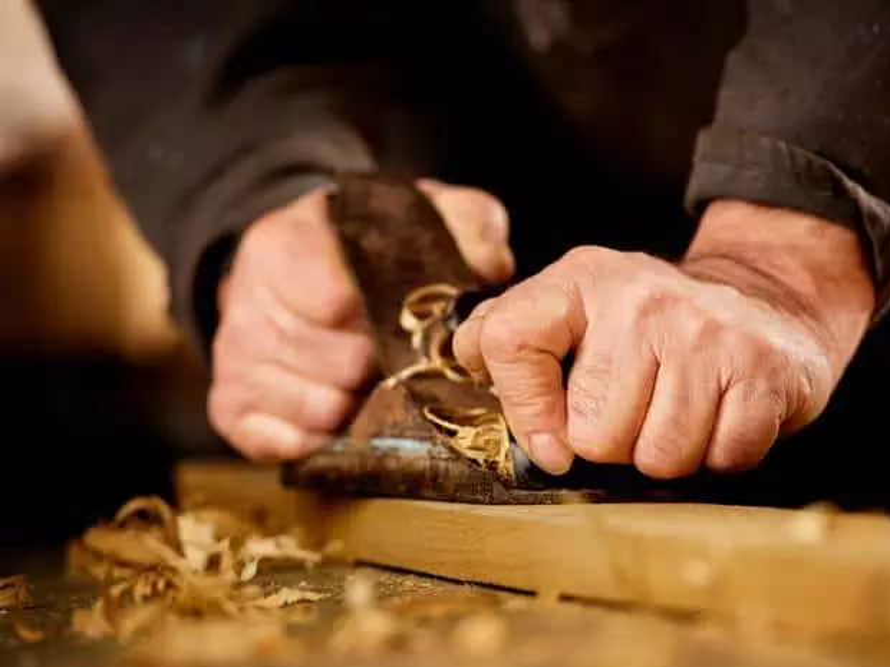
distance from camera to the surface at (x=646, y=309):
20.4 inches
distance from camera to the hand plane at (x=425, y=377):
23.4 inches
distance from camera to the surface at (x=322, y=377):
26.9 inches
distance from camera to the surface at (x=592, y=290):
20.9 inches
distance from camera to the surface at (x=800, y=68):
23.2 inches
